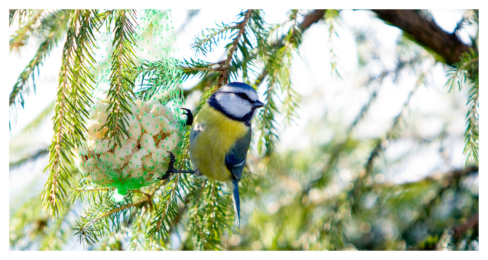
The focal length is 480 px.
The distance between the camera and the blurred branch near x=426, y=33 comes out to 18.1 in.
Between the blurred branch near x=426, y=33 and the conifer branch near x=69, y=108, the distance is 13.1 in.
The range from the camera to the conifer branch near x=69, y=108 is 11.9 in.
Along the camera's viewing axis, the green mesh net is 12.8 in out.
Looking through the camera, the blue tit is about 15.1 in away.
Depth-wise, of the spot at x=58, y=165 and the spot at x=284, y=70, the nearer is the spot at x=58, y=165.
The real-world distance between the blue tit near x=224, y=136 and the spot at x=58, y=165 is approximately 5.1 in.
